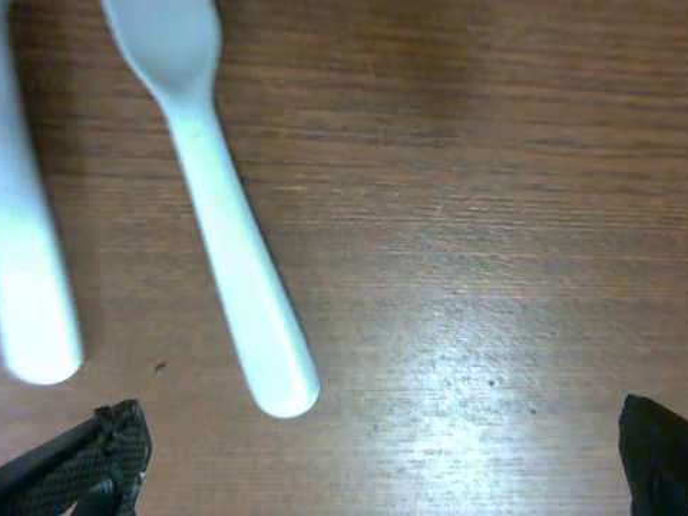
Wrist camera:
(1) Give me the depth of the spot at (318, 455). No need to be exact. Reply in plain English.
Solution: 0.17 m from the camera.
(2) Give me the depth of the spot at (101, 376). No need to be exact. Reply in plain English.
Solution: 0.16 m from the camera.
(3) Give me the depth of the spot at (101, 291). No need to be exact. Reply in plain English.
Solution: 0.15 m from the camera.
(4) Give me the depth of the spot at (265, 469). No need to be exact. Reply in plain English.
Solution: 0.18 m from the camera.
(5) Give me the depth of the spot at (455, 83). No need to be exact. Reply in plain English.
Solution: 0.13 m from the camera.
